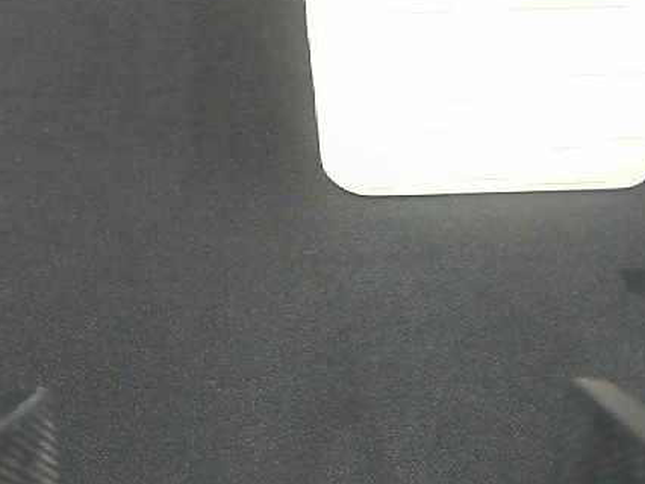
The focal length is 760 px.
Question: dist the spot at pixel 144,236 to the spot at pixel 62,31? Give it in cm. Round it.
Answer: 22 cm

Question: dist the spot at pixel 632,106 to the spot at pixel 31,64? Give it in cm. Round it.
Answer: 40 cm

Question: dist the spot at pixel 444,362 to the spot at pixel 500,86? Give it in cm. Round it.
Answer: 15 cm

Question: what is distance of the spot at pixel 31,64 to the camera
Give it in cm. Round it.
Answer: 54 cm

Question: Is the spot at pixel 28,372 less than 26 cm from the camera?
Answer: Nope

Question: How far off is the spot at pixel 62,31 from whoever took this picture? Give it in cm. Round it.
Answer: 57 cm

